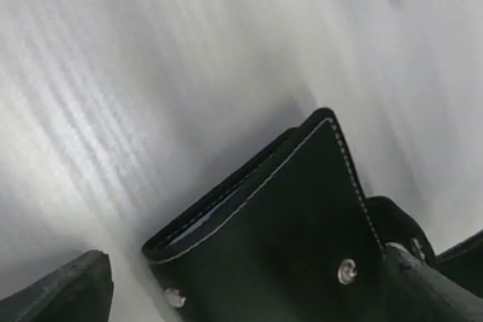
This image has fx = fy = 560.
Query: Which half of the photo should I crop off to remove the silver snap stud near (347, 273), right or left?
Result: Right.
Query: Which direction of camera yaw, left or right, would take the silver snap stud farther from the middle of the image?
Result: Left.
